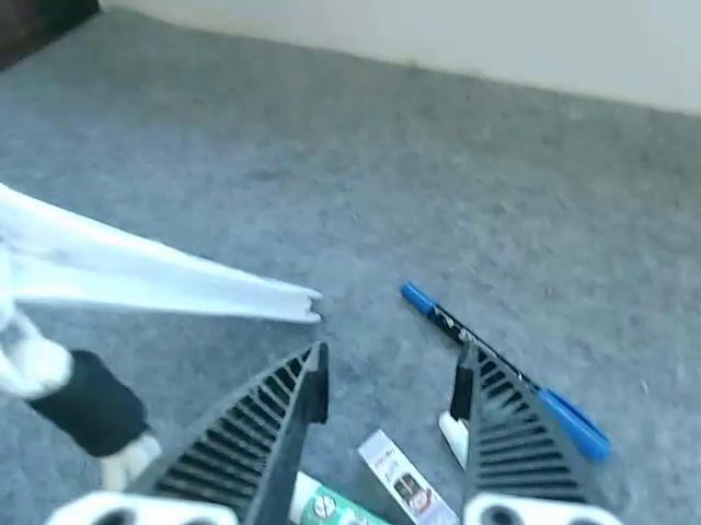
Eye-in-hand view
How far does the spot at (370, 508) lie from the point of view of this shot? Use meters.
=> I'd estimate 0.231 m.
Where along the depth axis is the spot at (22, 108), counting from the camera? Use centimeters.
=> The spot at (22, 108) sits about 51.3 cm away.
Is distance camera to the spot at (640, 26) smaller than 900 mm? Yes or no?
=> yes
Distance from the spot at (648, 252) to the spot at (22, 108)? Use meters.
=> ~0.591 m
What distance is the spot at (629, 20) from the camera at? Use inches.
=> Depth: 14.9 in.
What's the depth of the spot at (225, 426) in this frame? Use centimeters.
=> The camera is 9.5 cm from the spot at (225, 426).
